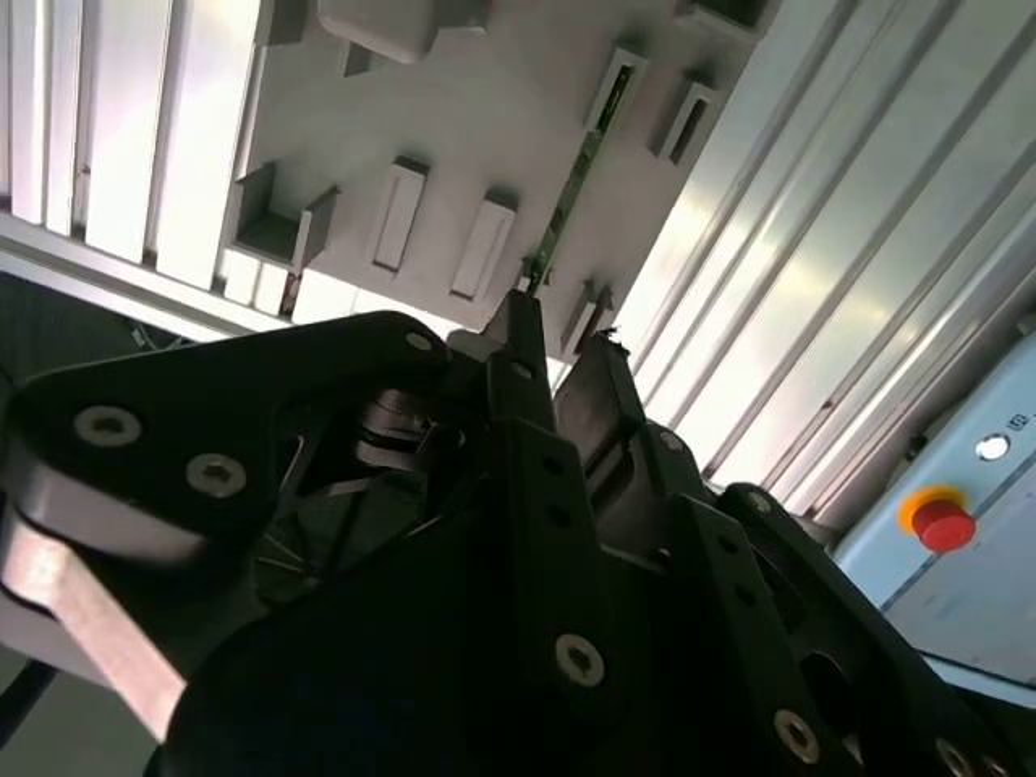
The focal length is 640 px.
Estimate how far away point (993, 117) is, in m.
0.30
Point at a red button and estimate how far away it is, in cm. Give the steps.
Pixel: (944, 526)
Edge pixels: (933, 502), (956, 549)
Size in pixels = sqrt((956 - 933)**2 + (549 - 502)**2) = 52 px
Real size ~ 2.8 cm
Distance = focal length * real size / size in pixels = 640 * 2.8 / 52 = 34.5 cm
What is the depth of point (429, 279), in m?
0.34
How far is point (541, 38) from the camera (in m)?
0.28
